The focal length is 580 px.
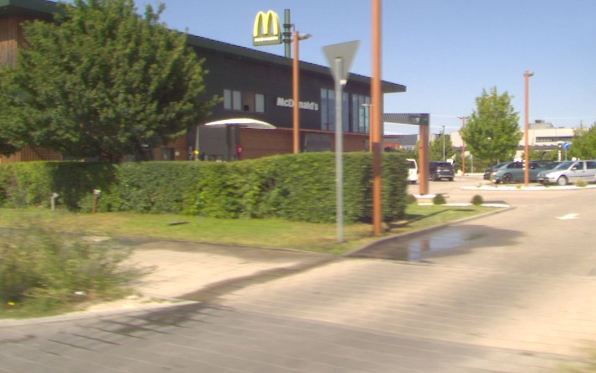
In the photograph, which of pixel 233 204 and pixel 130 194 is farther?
pixel 130 194

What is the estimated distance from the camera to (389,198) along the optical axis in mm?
12746

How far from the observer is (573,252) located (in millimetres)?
8405

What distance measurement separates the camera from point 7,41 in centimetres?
3216

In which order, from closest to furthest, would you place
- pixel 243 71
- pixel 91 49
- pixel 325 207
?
1. pixel 325 207
2. pixel 91 49
3. pixel 243 71

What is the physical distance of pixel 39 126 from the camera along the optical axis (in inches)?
639

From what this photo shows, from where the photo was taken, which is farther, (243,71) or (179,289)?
(243,71)

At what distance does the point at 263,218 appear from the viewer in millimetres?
14496

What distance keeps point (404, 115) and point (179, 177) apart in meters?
9.32

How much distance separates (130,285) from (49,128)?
9.89 m

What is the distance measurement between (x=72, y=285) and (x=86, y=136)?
10.1 metres

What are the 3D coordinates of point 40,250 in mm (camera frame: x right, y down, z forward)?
(-3271, 796, 8046)

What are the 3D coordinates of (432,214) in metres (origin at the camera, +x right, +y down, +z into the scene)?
(3.51, 0.71, 14.73)

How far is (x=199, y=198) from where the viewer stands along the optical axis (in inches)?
614

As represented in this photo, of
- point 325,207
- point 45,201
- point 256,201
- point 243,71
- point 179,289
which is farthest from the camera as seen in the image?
point 243,71

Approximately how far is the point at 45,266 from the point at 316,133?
4472cm

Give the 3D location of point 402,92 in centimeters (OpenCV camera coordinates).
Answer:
(1132, -975, 6147)

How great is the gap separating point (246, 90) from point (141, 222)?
31600mm

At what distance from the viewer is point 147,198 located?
1682cm

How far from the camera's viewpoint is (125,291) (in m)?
7.20

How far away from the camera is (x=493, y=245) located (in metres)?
9.52

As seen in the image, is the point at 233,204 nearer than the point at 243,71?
Yes

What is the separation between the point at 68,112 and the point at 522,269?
12.4 m
